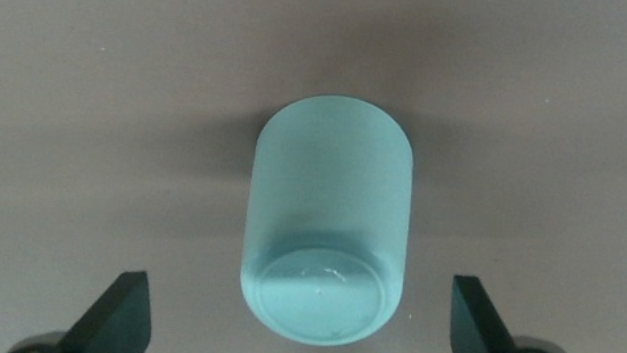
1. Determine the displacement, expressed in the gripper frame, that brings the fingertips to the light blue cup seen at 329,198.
0 inches right, 1 inch up, 1 inch forward.
